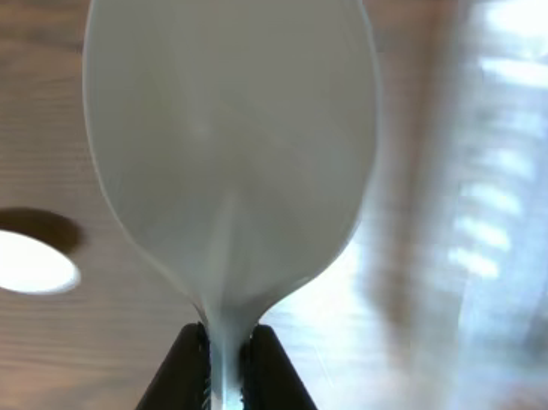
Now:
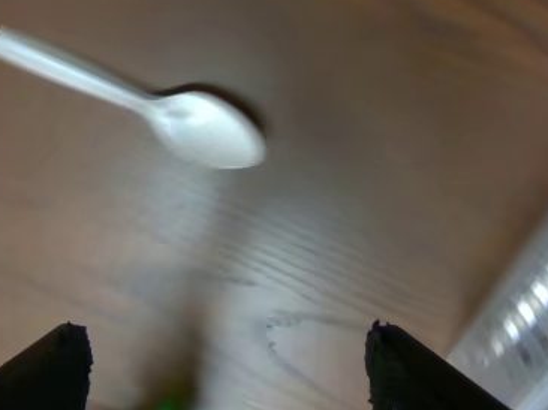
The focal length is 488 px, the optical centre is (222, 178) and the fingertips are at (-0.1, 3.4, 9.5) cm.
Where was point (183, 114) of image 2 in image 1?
out of view
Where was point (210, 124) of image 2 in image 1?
[14, 260]
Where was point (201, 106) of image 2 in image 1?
out of view
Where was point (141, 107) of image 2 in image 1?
out of view
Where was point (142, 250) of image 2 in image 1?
[41, 378]
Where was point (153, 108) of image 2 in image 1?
out of view
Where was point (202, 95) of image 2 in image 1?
out of view
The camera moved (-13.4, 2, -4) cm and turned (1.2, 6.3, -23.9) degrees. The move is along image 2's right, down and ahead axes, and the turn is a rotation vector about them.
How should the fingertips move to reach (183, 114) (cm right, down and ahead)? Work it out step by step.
Same point in image 1: out of view, so can't triangulate
Depth by eye: about 27.4 cm
Right of the camera = (x - centre x) * depth / focal length = (183 - 222) * 27.4 / 488 = -2.2 cm
Down from the camera = (y - centre y) * depth / focal length = (114 - 178) * 27.4 / 488 = -3.6 cm
Offset = (right, down, depth) - fingertips = (-2.2, -3.6, 27.4) - (-0.1, 3.4, 9.5) = (-2.1, -7.0, 17.9) cm
Between the fingers? no
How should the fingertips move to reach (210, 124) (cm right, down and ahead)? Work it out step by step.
Same point in image 1: (14, 260)
Lens distortion: small
Without the rotation = (14, 260) rotated by (-1.2, -6.3, 23.9) degrees = (-71, 167)
Shift in x = -71 - 210 = -281 px
Pixels from centre = -71 - 222 = -293 px
Depth = (focal length * move right - pixels from centre * move ahead) / shift = (488 * (-13.4) - (-293) * (-4)) / (-281) = (-6539.2 - 1172) / (-281) = -7711.2 / (-281) = 27.4 cm
Right of the camera = (x - centre x) * depth / focal length = (210 - 222) * 27.4 / 488 = -0.7 cm
Down from the camera = (y - centre y) * depth / focal length = (124 - 178) * 27.4 / 488 = -3.0 cm
Offset = (right, down, depth) - fingertips = (-0.7, -3.0, 27.4) - (-0.1, 3.4, 9.5) = (-0.6, -6.4, 17.9) cm
Between the fingers? no
